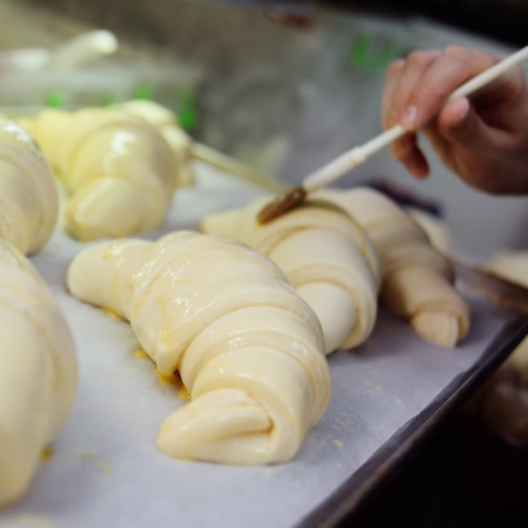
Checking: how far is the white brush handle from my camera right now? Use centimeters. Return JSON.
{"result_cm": 65}
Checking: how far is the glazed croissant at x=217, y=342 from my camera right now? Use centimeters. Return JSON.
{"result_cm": 53}
